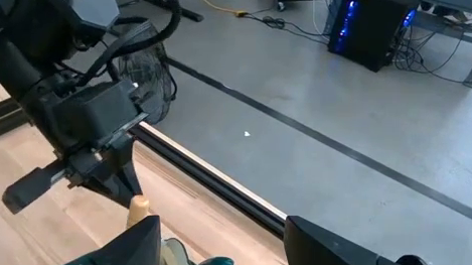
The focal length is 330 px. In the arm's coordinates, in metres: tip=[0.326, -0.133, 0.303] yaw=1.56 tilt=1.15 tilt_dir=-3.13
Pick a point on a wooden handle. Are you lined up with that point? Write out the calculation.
Wooden handle: at (138, 208)
Where the gripper would land if lowered vertically: below the picture
Offset right in the picture ≈ -0.078 m
Offset up in the picture ≈ 0.144 m
Picture right, in the arm's axes = (cos(yaw), sin(yaw)) = (cos(1.56), sin(1.56)) = (0.011, 1.000)
Picture up, in the arm's axes = (-sin(yaw), cos(yaw)) = (-1.000, 0.011)
Move = offset right · picture right + offset up · picture up = -0.078 · (0.011, 1.000) + 0.144 · (-1.000, 0.011) = (-0.145, -0.076) m
New position = tip + move = (0.326, -0.133) + (-0.145, -0.076) = (0.181, -0.209) m
Length of the move = √((-0.145)² + (-0.076)²) = 0.164 m
Lined up (within 0.02 m)? 0.164 ≥ 0.02, so no
